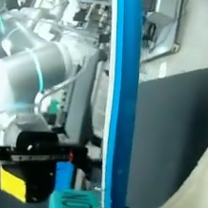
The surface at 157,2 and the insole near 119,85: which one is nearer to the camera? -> the insole near 119,85
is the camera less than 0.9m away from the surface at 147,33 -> nope
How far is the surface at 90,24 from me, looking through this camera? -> approx. 375.0cm
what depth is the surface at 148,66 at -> approx. 225.3cm
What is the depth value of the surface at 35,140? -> approx. 26.9cm
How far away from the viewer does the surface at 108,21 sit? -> approx. 375.9cm
